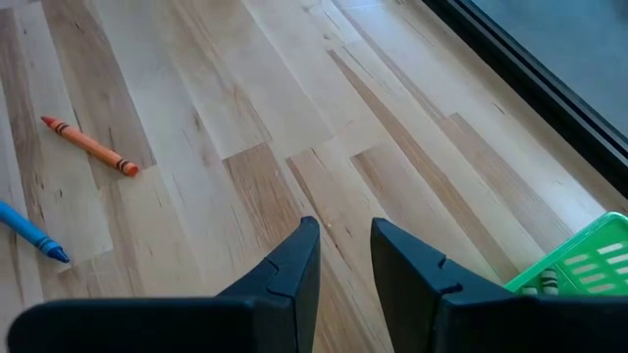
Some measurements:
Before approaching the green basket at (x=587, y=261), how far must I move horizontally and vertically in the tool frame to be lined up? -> 16.7 centimetres right, 7.1 centimetres down
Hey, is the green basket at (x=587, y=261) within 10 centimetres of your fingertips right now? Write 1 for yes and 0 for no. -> 0
